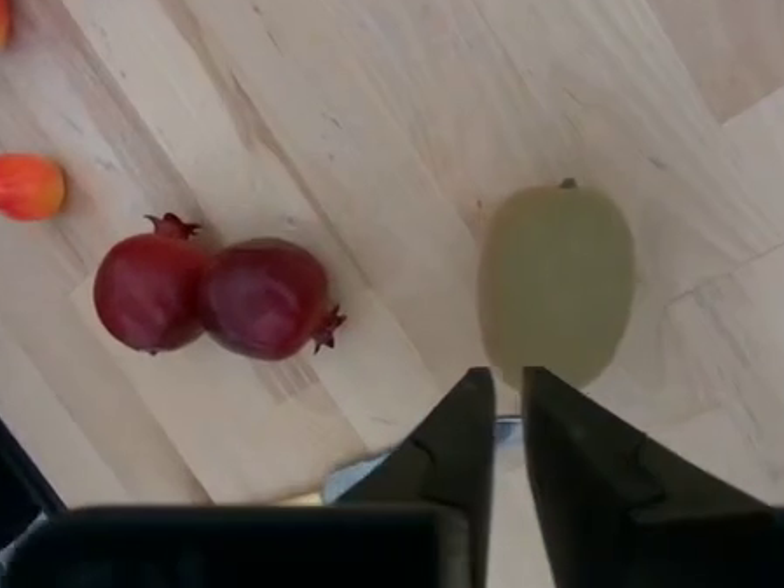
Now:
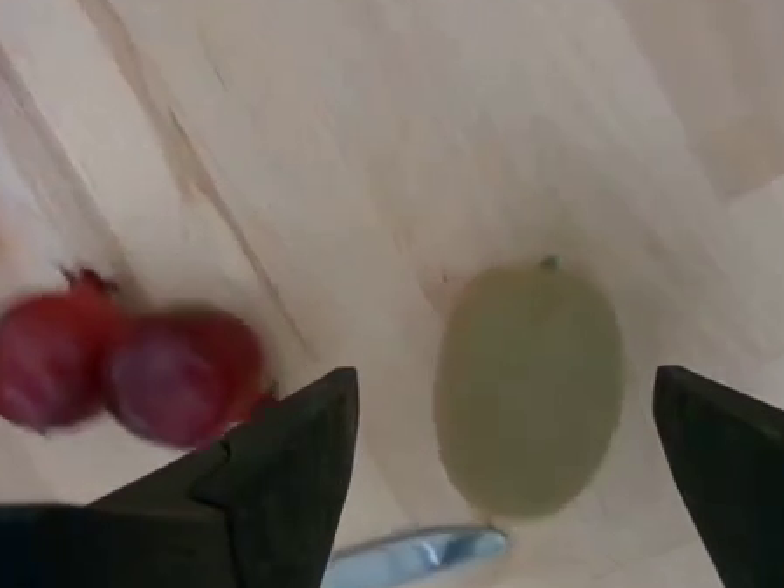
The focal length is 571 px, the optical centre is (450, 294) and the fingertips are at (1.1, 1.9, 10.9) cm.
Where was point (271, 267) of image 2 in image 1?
[328, 207]
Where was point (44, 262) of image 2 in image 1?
[130, 214]
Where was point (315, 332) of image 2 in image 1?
[369, 259]
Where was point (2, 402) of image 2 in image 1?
[119, 328]
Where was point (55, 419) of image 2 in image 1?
[162, 342]
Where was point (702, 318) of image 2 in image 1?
[700, 224]
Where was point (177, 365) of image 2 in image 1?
[261, 289]
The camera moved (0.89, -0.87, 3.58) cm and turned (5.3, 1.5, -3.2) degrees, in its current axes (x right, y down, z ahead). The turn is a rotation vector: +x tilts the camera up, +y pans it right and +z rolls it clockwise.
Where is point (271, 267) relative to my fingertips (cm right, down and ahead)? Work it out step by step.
Same point in image 1: (328, 207)
Lens distortion: small
With the camera's turn undone = (328, 207) rotated by (-5.3, -1.5, 3.2) degrees = (317, 253)
Parallax in x = 317 - 271 = 46 px
Pixels from centre = 317 - 450 = -133 px
Depth = (focal length · move right - pixels from centre · move ahead) / parallax = (571 · 0.89 - (-133) · 3.58) / 46 = (508.19 - (-476.14)) / 46 = 984.33 / 46 = 21.4 cm
Right of the camera = (x - centre x) · depth / focal length = (271 - 450) · 21.4 / 571 = -6.7 cm
Down from the camera = (y - centre y) · depth / focal length = (267 - 294) · 21.4 / 571 = -1.0 cm
Offset = (right, down, depth) - fingertips = (-6.7, -1.0, 21.4) - (1.1, 1.9, 10.9) = (-7.8, -2.9, 10.5) cm
Would the fingertips close on that exact spot? no
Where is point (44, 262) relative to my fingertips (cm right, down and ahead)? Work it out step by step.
Same point in image 1: (130, 214)
Lens distortion: small
With the camera's turn undone = (130, 214) rotated by (-5.3, -1.5, 3.2) degrees = (117, 248)
Parallax in x = 117 - 44 = 73 px
Pixels from centre = 117 - 450 = -333 px
Depth = (focal length · move right - pixels from centre · move ahead) / parallax = (571 · 0.89 - (-333) · 3.58) / 73 = (508.19 - (-1192.14)) / 73 = 1700.33 / 73 = 23.3 cm
Right of the camera ≈ -16.8 cm
Down from the camera ≈ -1.3 cm
Offset = (right, down, depth) - fingertips = (-16.8, -1.3, 23.3) - (1.1, 1.9, 10.9) = (-17.9, -3.2, 12.4) cm
Would the fingertips close on that exact spot? no
